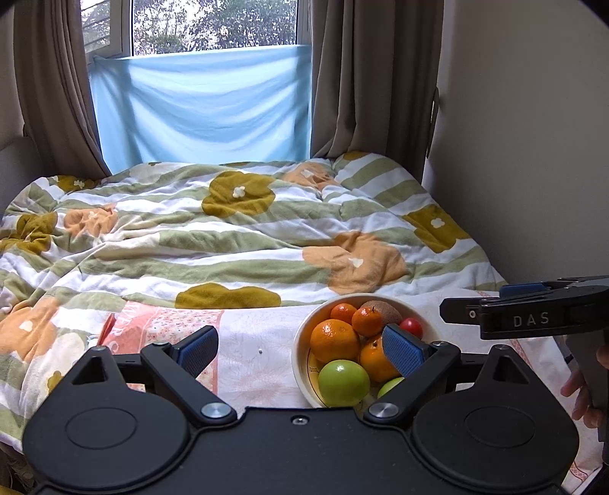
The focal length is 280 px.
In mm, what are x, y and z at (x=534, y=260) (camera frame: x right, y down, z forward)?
(811, -13, 733)

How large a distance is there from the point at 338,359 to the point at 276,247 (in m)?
0.525

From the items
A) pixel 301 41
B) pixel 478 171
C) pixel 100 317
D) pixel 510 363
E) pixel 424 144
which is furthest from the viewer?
pixel 424 144

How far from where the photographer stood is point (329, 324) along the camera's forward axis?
330 mm

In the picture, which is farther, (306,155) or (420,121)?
(306,155)

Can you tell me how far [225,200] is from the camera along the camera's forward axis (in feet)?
3.075

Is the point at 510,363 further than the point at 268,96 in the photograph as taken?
No

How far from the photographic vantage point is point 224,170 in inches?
40.62

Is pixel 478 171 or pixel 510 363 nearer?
pixel 510 363

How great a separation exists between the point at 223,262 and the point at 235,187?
344 mm

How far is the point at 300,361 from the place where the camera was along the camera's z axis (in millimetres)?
316

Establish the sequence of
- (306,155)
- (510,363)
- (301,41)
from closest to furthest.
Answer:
(510,363) < (301,41) < (306,155)

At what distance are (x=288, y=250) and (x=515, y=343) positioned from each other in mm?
597

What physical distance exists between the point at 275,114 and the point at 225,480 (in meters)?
1.522

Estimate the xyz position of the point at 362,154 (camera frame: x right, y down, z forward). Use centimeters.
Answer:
(27.0, -47.8, 115.6)

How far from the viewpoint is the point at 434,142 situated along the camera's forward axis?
1240 millimetres

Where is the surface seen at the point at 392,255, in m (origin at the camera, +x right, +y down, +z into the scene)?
(0.259, -0.023, 0.769)

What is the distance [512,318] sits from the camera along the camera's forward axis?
121 millimetres

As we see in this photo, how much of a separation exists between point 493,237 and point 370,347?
962 millimetres

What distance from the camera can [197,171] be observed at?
3.383 ft

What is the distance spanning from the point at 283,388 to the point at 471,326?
12.16 inches

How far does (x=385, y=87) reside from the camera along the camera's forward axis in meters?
1.040

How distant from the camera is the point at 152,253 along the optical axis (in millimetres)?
755
